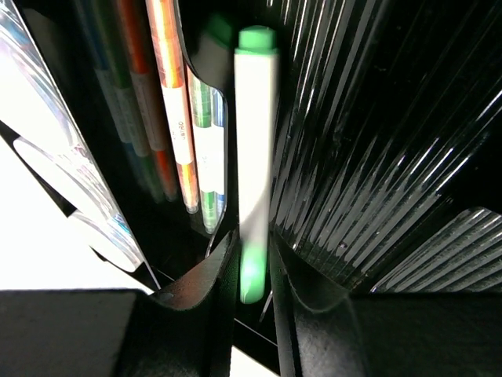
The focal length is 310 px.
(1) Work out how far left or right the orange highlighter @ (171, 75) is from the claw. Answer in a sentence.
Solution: The side-to-side move that centers the gripper on the orange highlighter @ (171, 75) is 3.3 cm left.
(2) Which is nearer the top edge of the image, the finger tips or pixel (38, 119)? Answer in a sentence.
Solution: Pixel (38, 119) is nearer the top of the image than the finger tips.
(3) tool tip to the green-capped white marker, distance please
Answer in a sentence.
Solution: The straight-line distance between the gripper tips and the green-capped white marker is 8.6 cm.
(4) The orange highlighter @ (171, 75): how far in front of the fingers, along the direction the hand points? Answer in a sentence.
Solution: Looking down the gripper's axis, the fingertips are behind the orange highlighter @ (171, 75) by 3.2 cm.
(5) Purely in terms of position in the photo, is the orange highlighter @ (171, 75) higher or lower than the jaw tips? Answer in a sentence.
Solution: The orange highlighter @ (171, 75) is higher in the photo.
